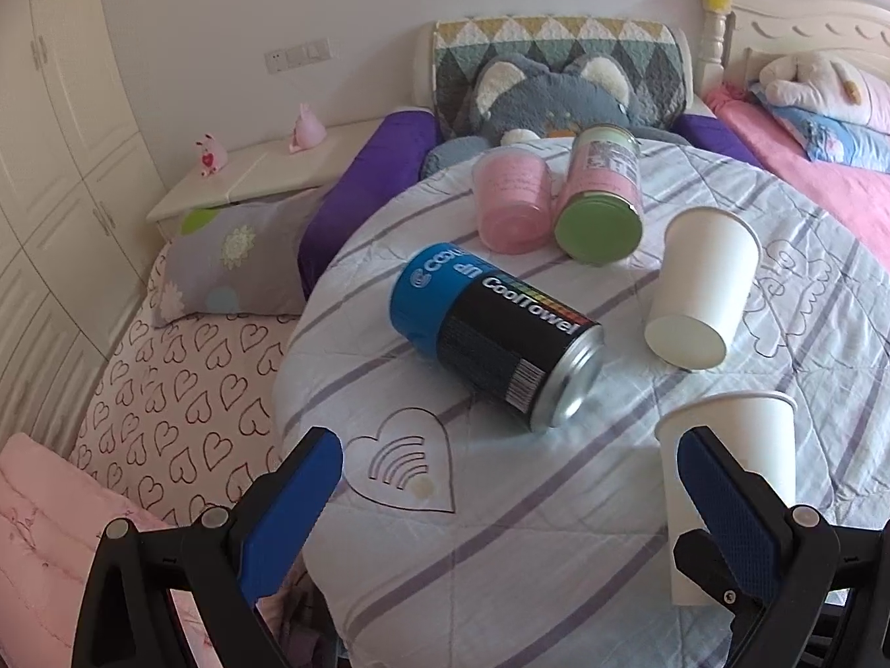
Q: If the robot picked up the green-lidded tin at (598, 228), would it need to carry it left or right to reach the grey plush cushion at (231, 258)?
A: left
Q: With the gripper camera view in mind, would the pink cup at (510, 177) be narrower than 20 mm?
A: no
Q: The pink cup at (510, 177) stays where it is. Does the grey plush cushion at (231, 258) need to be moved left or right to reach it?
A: right
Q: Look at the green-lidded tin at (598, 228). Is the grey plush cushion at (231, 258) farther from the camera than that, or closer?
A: farther
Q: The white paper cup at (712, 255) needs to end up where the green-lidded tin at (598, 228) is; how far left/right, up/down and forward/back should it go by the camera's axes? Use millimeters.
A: left: 59 mm, then up: 26 mm, then forward: 59 mm
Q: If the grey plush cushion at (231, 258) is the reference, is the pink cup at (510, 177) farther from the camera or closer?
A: closer
